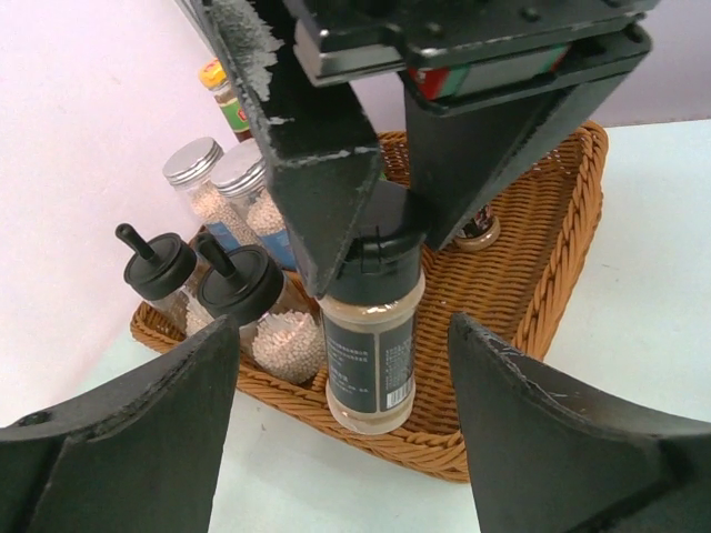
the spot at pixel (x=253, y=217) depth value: 0.392 metres
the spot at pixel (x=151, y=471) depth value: 0.080 metres
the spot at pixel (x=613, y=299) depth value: 0.333 metres
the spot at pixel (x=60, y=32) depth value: 0.530 metres
